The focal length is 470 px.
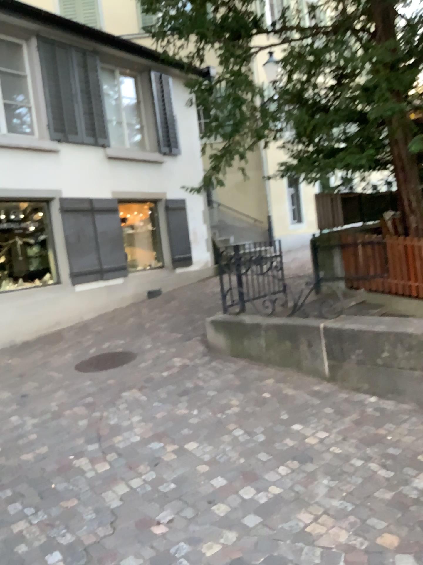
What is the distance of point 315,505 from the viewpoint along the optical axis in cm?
252

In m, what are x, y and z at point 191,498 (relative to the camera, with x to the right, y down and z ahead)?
(-0.11, 1.25, 2.67)

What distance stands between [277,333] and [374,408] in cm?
138

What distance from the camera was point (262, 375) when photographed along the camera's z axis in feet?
15.1

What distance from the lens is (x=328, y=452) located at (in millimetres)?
3055

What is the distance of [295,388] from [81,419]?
1.84m

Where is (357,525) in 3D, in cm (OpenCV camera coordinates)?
(72, 123, 235)

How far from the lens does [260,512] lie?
2.51 m

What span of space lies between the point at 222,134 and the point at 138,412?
2509 mm

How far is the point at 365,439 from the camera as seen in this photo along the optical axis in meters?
3.20

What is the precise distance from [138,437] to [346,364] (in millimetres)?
1918

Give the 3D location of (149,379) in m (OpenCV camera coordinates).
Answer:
(-0.60, 1.03, 4.73)

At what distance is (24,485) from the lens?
2969 mm

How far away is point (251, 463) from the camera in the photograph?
3000 millimetres

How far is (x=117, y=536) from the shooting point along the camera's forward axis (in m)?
2.41

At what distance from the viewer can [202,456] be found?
3.14m
